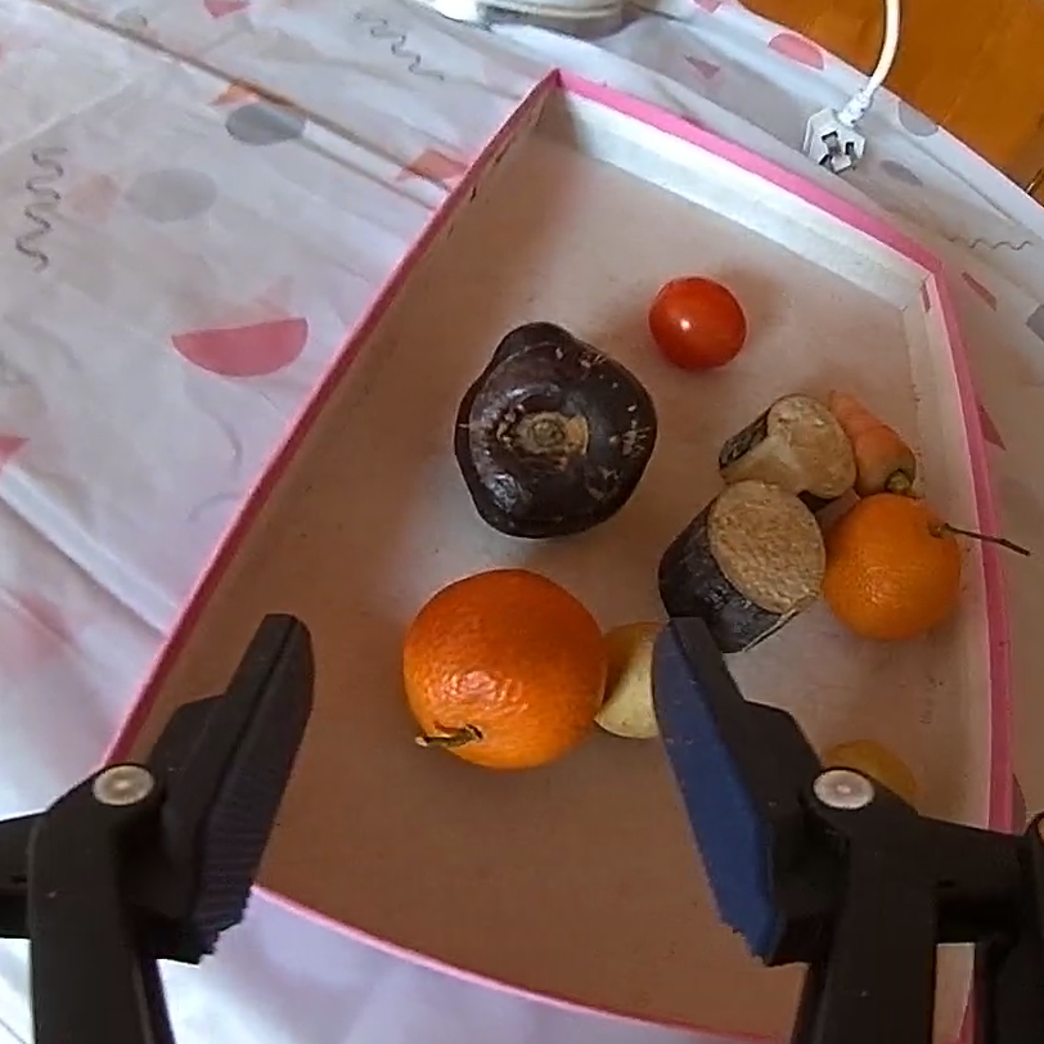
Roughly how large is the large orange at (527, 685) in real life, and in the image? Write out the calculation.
Real size: about 3.9 cm
Opposite edges: (413, 618), (594, 724)
Size in pixels = sqrt((594 - 413)^2 + (724 - 618)^2) = 210 px
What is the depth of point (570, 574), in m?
0.19
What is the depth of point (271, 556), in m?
0.17
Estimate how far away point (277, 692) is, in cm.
9.5
